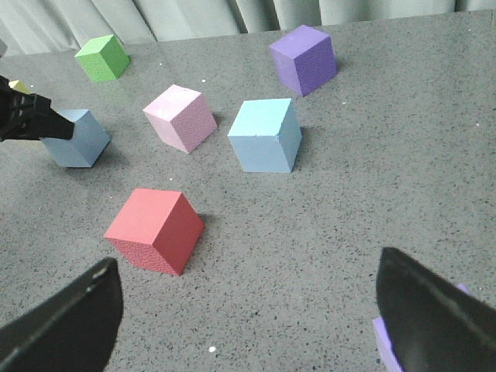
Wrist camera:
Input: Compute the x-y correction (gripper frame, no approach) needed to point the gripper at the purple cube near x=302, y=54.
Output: right by 6.6 cm / up by 4.6 cm
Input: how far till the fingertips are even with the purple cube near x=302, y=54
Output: about 40.8 cm
